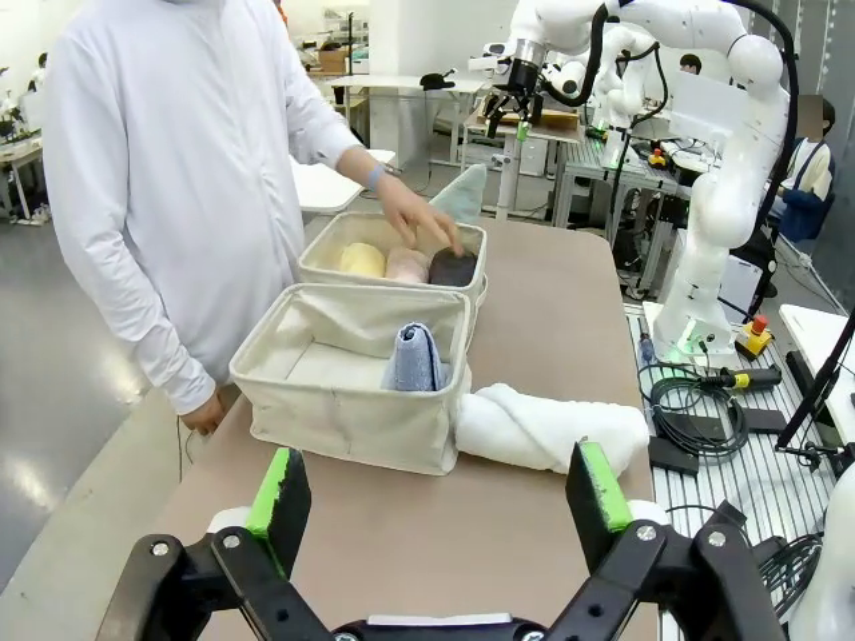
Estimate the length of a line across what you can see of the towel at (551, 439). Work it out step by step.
Physical size ≈ 8.7 cm
Endpoints: (546, 469), (558, 401)
Size in the image = √((558 − 546)² + (469 − 401)²) = 69 px
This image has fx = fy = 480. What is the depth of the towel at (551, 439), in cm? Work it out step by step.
Distance from the camera = focal length × physical size ÷ size in the image = 480 × 8.7 ÷ 69 = 60.5 cm
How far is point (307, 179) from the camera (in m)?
1.489
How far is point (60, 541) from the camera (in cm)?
122.3
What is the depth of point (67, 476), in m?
1.460
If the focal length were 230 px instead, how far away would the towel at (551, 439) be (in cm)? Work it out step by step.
Distance from the camera = focal length × physical size ÷ size in the image = 230 × 8.7 ÷ 69 = 29.0 cm
